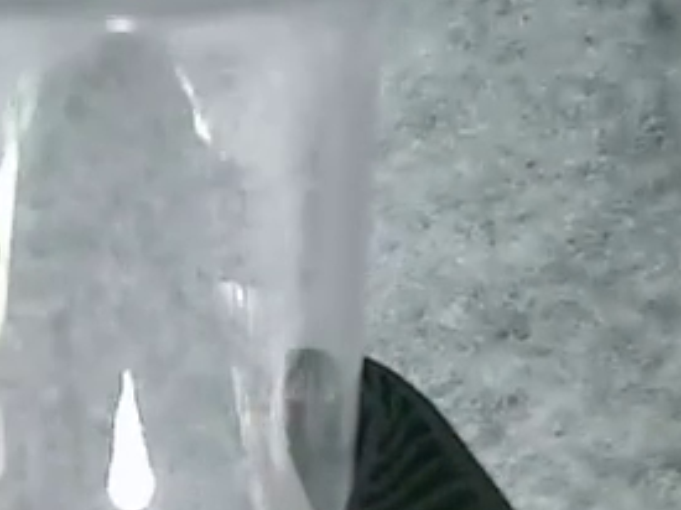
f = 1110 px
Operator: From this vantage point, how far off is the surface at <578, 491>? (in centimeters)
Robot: 23.3
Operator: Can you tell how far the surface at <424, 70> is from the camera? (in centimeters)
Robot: 19.1
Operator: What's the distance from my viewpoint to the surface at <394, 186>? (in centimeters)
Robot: 20.0
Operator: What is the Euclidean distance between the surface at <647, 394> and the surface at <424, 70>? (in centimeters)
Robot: 8.0
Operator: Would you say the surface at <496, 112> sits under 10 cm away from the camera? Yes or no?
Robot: no
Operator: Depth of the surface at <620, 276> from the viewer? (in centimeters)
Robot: 21.3
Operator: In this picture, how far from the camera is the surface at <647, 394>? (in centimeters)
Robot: 22.5
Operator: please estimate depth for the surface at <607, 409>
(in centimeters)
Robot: 22.5
